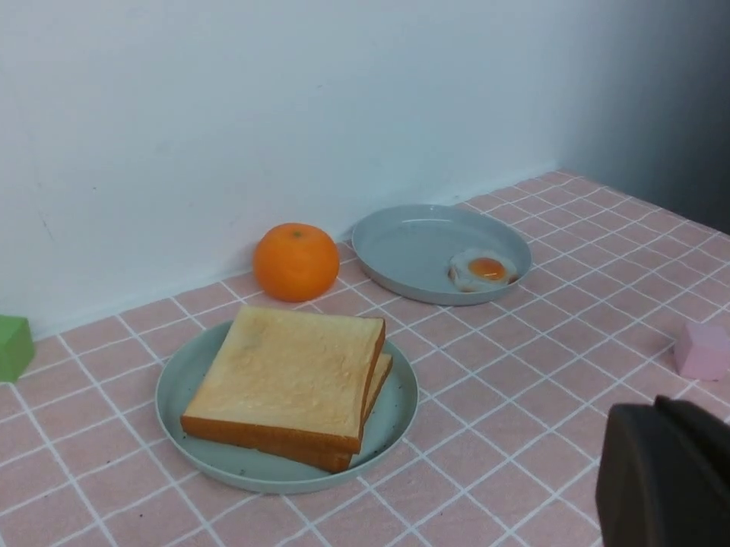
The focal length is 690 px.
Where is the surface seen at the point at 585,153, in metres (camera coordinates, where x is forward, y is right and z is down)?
(1.027, 0.331, -0.180)

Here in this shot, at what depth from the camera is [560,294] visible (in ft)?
2.294

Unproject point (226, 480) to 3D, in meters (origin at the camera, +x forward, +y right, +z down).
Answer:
(0.443, -0.088, 0.133)

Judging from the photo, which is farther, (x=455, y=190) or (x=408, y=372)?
(x=455, y=190)

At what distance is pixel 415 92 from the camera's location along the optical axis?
73.9 cm

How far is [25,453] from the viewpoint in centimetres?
46.8

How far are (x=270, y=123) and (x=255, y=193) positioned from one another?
0.225 feet

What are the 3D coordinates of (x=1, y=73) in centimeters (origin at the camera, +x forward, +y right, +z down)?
(47.7, -24.6, -13.6)

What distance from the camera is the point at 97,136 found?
1.766ft

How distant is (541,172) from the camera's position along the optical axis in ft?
3.199

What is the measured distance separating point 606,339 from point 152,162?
0.431 meters

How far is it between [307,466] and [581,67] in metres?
0.691

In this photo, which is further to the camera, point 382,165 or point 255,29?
point 382,165

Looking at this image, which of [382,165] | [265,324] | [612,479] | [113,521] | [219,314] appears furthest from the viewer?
[382,165]

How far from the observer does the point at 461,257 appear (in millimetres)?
738

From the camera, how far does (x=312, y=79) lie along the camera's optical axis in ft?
2.110

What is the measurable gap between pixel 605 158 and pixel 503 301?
1.644 ft

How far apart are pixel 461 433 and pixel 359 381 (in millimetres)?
102

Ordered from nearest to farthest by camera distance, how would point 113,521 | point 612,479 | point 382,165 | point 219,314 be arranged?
1. point 612,479
2. point 113,521
3. point 219,314
4. point 382,165

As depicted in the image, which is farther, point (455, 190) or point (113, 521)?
point (455, 190)

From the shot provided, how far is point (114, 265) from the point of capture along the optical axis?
0.596m

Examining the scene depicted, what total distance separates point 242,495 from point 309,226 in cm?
28.9

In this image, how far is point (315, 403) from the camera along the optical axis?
0.449 meters
